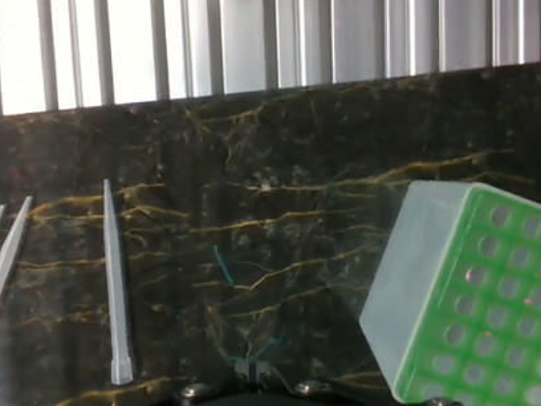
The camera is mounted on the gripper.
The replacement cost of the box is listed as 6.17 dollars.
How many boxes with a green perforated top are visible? There is one box with a green perforated top.
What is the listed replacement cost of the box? 6.17 dollars
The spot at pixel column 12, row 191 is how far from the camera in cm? 43.5 centimetres
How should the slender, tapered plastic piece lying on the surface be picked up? It should be grasped gently near its wider end, avoiding contact with the narrow point.
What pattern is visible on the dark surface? The dark surface has a marbled pattern with golden-yellow veins.
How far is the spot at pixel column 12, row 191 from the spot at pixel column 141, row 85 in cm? 12.1 centimetres
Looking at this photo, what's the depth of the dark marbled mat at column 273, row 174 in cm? 44.2 centimetres
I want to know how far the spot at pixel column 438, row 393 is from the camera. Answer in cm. 32.1 centimetres
